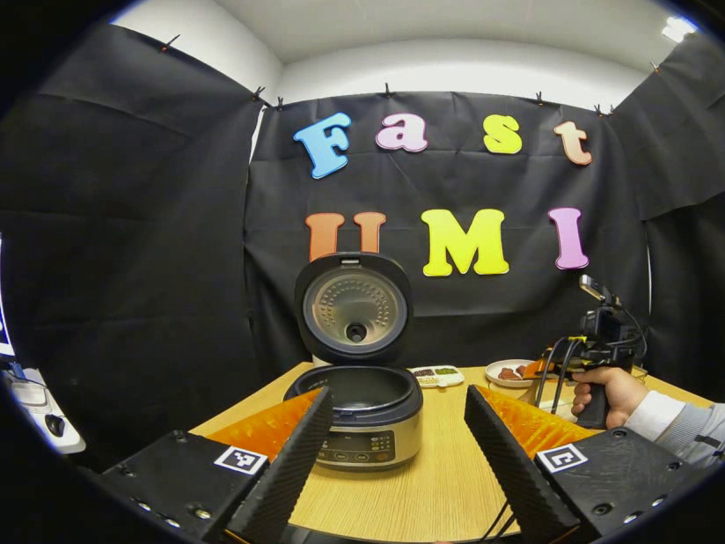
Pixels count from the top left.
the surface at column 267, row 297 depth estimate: 109.7cm
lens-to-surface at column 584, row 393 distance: 29.7cm
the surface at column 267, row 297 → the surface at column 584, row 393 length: 108.7cm
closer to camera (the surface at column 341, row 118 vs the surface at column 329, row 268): the surface at column 329, row 268
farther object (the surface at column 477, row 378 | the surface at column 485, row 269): the surface at column 485, row 269
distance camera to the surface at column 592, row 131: 88.6cm
